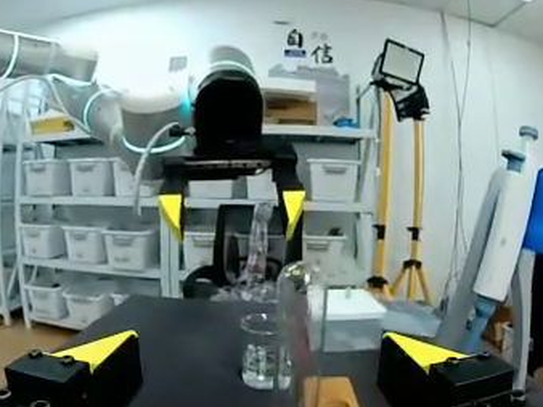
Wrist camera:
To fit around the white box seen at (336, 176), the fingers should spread 0.26 m.
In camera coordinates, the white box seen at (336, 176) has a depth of 1.82 m.
